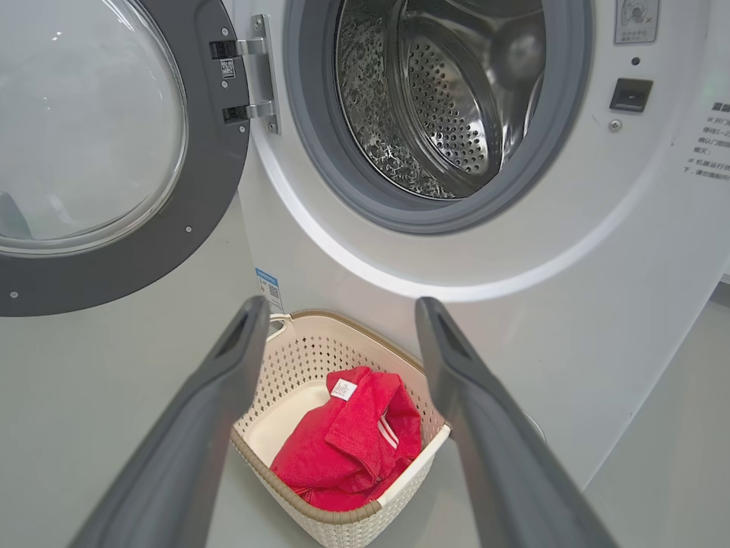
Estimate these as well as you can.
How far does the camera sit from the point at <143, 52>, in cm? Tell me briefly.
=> It's about 35.6 centimeters away.
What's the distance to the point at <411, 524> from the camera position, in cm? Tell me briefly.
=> That's 44.5 centimeters.
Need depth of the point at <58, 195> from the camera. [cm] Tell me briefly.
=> Roughly 34.7 centimeters.
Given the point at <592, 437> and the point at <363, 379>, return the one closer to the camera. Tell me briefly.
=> The point at <592, 437> is closer.
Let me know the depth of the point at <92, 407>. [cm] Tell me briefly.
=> The point at <92, 407> sits about 56.4 centimeters away.
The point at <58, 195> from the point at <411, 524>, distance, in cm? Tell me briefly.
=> I get 54.0 centimeters.
